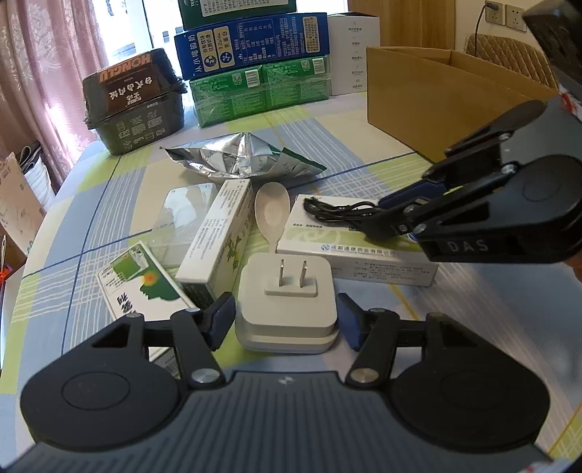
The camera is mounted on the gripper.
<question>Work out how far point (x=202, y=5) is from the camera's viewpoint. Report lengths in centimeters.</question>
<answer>31.3 centimeters</answer>
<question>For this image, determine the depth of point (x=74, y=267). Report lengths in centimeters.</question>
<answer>24.1 centimeters</answer>
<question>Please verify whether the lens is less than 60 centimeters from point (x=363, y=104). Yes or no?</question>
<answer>yes</answer>
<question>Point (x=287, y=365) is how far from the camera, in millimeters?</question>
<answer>157 millimeters</answer>
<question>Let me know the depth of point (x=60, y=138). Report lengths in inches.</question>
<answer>40.6 inches</answer>
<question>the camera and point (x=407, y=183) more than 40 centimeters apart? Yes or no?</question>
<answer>no</answer>
